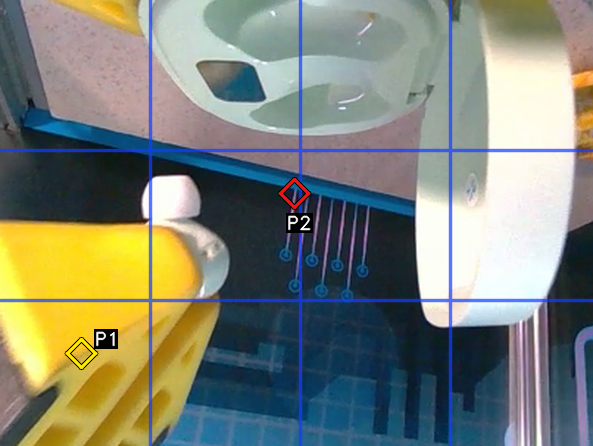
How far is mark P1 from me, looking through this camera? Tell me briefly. About 9.0cm from the camera.
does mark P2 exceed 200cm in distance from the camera No
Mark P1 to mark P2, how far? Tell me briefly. Approximately 71.6cm.
